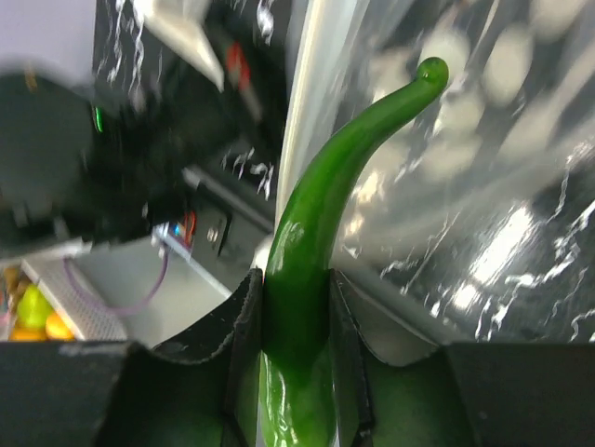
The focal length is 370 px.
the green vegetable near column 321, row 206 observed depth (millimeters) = 130
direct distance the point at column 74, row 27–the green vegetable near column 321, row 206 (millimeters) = 635
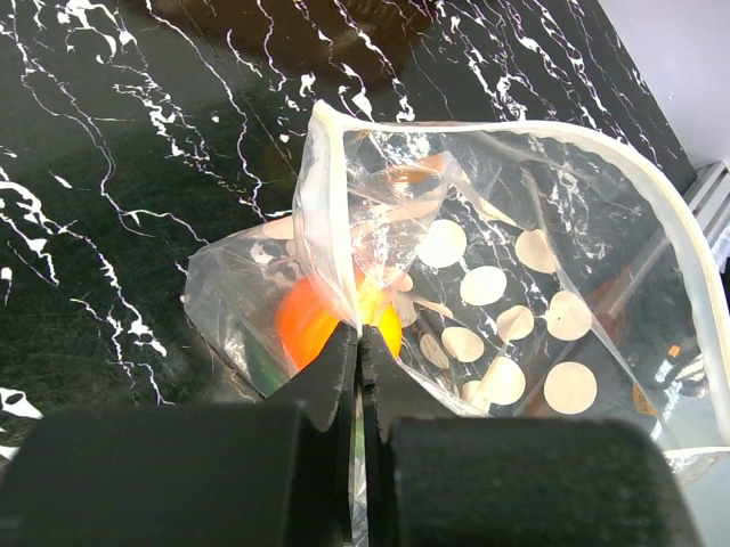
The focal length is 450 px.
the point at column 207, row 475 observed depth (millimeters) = 32
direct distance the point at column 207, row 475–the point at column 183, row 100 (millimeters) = 317
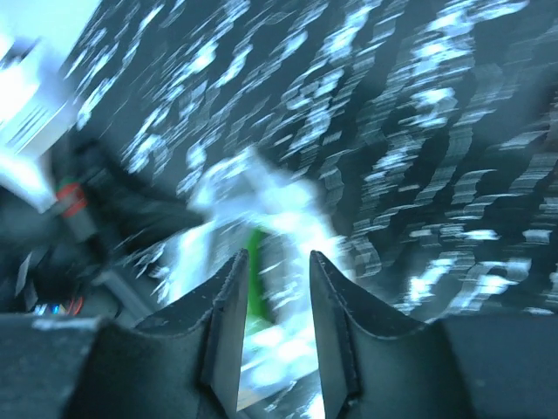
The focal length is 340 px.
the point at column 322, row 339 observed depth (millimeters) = 101
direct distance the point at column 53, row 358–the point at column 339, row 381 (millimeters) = 54
